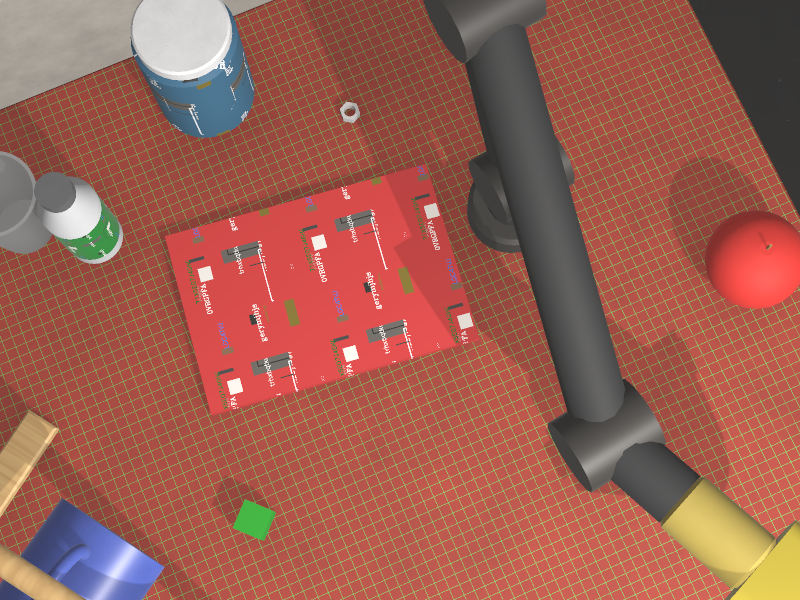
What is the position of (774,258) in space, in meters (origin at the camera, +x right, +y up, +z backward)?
(0.310, 0.034, -1.085)

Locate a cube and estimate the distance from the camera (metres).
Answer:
[254,520], 1.092 metres

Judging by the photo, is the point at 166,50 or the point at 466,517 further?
the point at 466,517

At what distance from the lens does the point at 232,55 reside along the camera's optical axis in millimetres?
1069

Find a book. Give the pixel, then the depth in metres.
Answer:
(320,289), 1.149 metres

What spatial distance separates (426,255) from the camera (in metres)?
1.155

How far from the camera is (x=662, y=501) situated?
3.061 feet

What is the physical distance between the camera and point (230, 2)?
1.551m

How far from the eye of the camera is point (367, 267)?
115.3cm

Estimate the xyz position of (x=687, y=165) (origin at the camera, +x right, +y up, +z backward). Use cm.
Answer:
(25.9, 12.1, -118.3)

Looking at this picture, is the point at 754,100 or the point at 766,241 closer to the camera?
the point at 766,241

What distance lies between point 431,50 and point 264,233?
232mm

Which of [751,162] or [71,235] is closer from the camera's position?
[71,235]

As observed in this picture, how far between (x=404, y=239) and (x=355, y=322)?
86 millimetres

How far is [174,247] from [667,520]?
1.619 feet

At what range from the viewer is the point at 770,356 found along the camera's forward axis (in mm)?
1146

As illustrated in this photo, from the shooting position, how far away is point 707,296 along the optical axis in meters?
1.157

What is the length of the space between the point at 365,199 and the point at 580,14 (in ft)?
0.881

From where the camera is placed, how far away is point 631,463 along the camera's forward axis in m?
0.940
